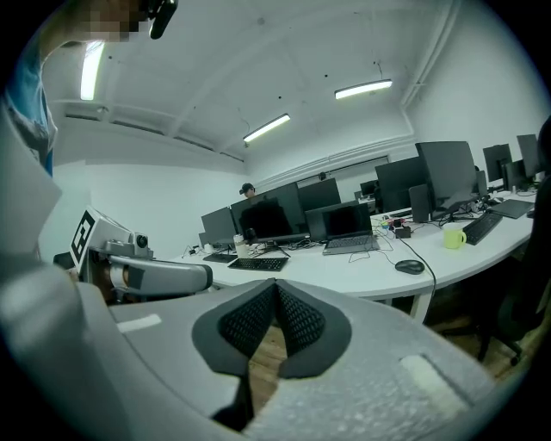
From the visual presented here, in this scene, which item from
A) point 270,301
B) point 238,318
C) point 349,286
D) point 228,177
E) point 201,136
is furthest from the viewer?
point 228,177

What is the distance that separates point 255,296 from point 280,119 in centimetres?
292.1

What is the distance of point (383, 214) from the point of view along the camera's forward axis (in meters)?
1.083

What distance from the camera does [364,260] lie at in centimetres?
51.0

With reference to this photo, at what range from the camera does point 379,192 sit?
7.510 ft

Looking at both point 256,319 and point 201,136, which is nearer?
point 256,319

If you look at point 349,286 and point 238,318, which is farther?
point 349,286

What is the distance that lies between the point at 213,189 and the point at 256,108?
2.202m

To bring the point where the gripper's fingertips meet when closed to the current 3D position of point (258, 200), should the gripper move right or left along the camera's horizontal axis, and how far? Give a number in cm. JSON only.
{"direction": "left", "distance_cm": 11.7}

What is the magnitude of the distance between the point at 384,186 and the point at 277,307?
112.5cm

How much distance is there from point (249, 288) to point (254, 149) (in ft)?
15.277

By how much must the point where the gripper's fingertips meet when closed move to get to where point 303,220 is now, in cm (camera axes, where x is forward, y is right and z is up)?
(68.2, 17.5, 2.2)

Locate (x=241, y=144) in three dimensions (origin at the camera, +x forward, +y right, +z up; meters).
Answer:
(3.646, -1.064, 2.204)

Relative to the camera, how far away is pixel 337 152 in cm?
288.8

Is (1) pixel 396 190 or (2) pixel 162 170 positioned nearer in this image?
(1) pixel 396 190

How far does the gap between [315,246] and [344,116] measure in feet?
11.866

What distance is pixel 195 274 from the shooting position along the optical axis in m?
0.096

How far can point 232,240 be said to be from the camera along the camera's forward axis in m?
1.165

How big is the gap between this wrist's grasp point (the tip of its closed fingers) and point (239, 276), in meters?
0.682

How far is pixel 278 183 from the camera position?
3876 mm

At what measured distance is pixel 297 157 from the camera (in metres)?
3.485

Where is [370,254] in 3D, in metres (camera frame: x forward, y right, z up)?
(0.534, 0.456, -0.187)

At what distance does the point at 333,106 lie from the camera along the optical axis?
8.175 feet

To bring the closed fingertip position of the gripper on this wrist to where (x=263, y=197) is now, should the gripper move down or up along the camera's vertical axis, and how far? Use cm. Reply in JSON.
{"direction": "up", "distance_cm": 17.9}

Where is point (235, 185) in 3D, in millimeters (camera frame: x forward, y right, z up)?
(3826, -1241, 925)

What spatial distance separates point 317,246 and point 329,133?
336.0cm

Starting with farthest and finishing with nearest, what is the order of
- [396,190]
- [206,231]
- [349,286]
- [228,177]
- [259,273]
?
[228,177] → [206,231] → [396,190] → [259,273] → [349,286]
